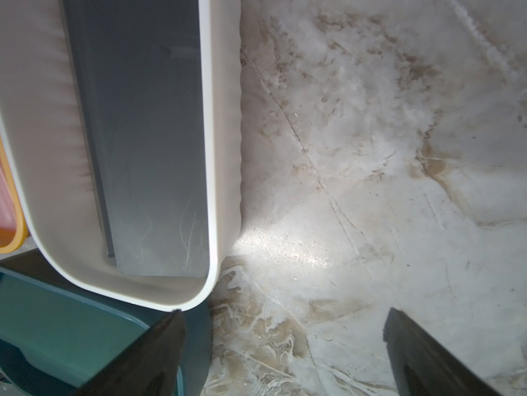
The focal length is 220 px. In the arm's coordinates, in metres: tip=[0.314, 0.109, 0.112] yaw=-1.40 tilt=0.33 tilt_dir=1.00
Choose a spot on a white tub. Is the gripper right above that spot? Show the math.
White tub: at (37, 131)
Where the gripper would land: (316, 231)
Error right in the image ≈ -0.205 m
Error up in the image ≈ 0.077 m
Image right, in the arm's axes = (cos(yaw), sin(yaw)) = (cos(-1.40), sin(-1.40)) = (0.170, -0.985)
Image up, in the arm's axes = (-sin(yaw), cos(yaw)) = (0.985, 0.170)
Move = error right × image right + error up × image up = -0.205 × (0.170, -0.985) + 0.077 × (0.985, 0.170) = (0.041, 0.215) m
Target = tip + move = (0.314, 0.109) + (0.041, 0.215) = (0.355, 0.324) m
Distance to move = √(0.041² + 0.215²) = 0.219 m
Lined up (within 0.02 m)? 0.219 ≥ 0.02, so no
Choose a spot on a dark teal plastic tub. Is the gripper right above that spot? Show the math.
Dark teal plastic tub: at (37, 314)
Where the gripper would land: (316, 231)
Error right in the image ≈ -0.253 m
Error up in the image ≈ -0.078 m
Image right, in the arm's axes = (cos(yaw), sin(yaw)) = (cos(-1.40), sin(-1.40)) = (0.170, -0.985)
Image up, in the arm's axes = (-sin(yaw), cos(yaw)) = (0.985, 0.170)
Move = error right × image right + error up × image up = -0.253 × (0.170, -0.985) + (-0.078) × (0.985, 0.170) = (-0.120, 0.236) m
Target = tip + move = (0.314, 0.109) + (-0.120, 0.236) = (0.194, 0.345) m
Distance to move = √((-0.120)² + 0.236²) = 0.265 m
Lined up (within 0.02 m)? 0.265 ≥ 0.02, so no
